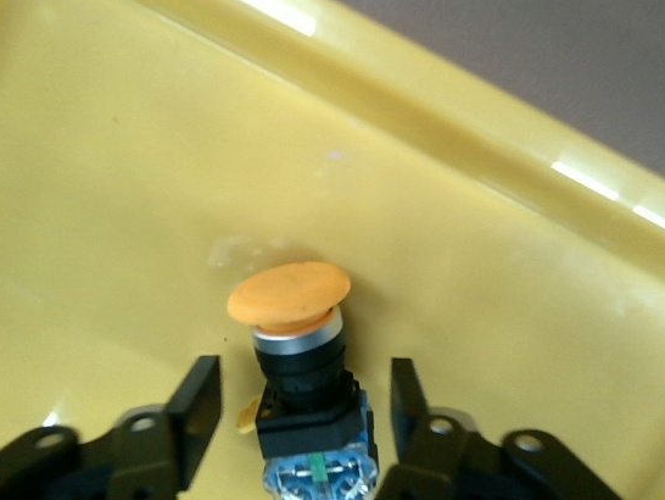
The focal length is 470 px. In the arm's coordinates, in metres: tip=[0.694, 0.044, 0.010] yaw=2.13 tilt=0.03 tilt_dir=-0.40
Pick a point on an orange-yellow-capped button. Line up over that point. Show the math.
Orange-yellow-capped button: at (294, 325)
Going straight down, the gripper lands at: (308, 380)
Offset right in the image: about -0.002 m
Offset up in the image: about 0.026 m
Image right, in the arm's axes = (cos(yaw), sin(yaw)) = (cos(2.13), sin(2.13)) = (-0.531, 0.848)
Image up, in the arm's axes = (-sin(yaw), cos(yaw)) = (-0.848, -0.531)
Move = offset right * image right + offset up * image up = -0.002 * (-0.531, 0.848) + 0.026 * (-0.848, -0.531) = (-0.021, -0.016) m
New position = tip + move = (0.694, 0.044) + (-0.021, -0.016) = (0.673, 0.028) m
Length of the move = sqrt((-0.021)^2 + (-0.016)^2) = 0.026 m
Lined up before moving (within 0.02 m)? 0.026 >= 0.02, so no
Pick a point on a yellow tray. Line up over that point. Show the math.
Yellow tray: at (129, 159)
Going straight down, the gripper lands at: (308, 380)
Offset right in the image: about -0.062 m
Offset up in the image: about 0.076 m
Image right, in the arm's axes = (cos(yaw), sin(yaw)) = (cos(2.13), sin(2.13)) = (-0.531, 0.848)
Image up, in the arm's axes = (-sin(yaw), cos(yaw)) = (-0.848, -0.531)
Move = offset right * image right + offset up * image up = -0.062 * (-0.531, 0.848) + 0.076 * (-0.848, -0.531) = (-0.032, -0.093) m
New position = tip + move = (0.694, 0.044) + (-0.032, -0.093) = (0.662, -0.049) m
Length of the move = sqrt((-0.032)^2 + (-0.093)^2) = 0.098 m
Lined up before moving (within 0.02 m)? 0.098 >= 0.02, so no
